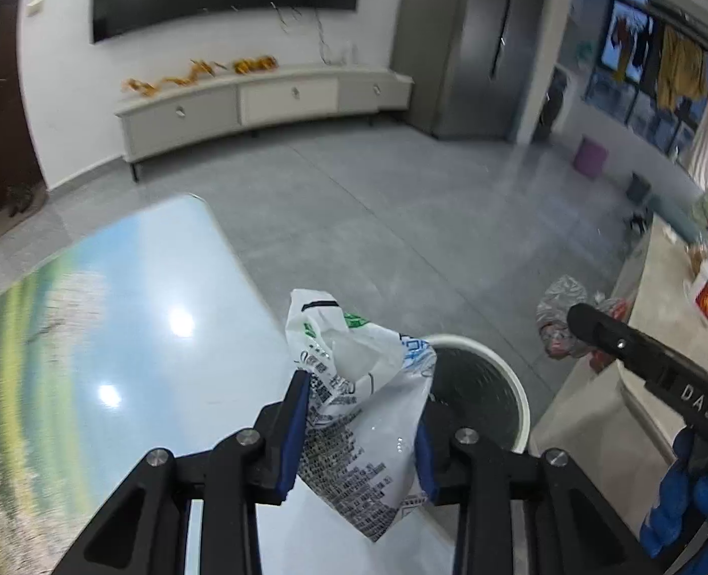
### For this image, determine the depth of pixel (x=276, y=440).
7.6 cm

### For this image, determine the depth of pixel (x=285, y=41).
140.2 cm

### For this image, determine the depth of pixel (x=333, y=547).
13.3 cm

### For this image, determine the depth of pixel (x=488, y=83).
172.8 cm

